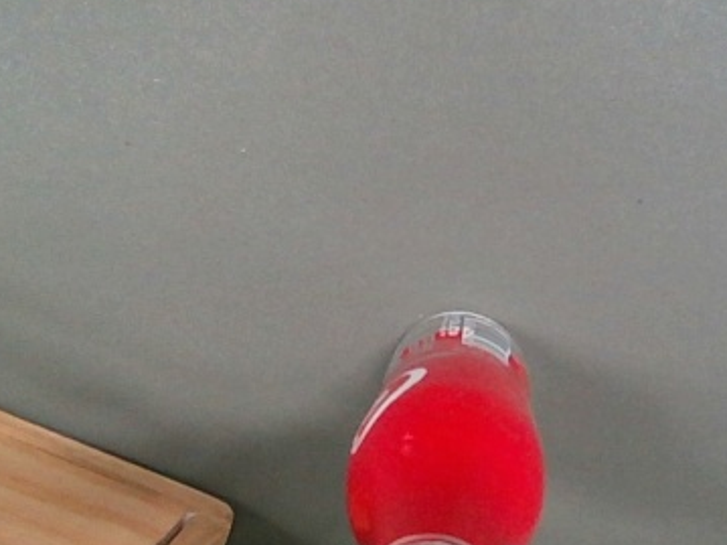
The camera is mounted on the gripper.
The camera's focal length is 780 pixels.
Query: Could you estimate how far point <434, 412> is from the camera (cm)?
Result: 18.9 centimeters
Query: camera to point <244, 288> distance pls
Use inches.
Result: 12.2 inches
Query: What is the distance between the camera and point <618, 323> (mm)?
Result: 290 millimeters
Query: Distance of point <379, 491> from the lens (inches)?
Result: 6.8 inches
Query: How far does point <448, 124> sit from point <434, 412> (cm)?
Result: 13.5 centimeters
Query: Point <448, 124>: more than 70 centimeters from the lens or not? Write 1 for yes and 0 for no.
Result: 0
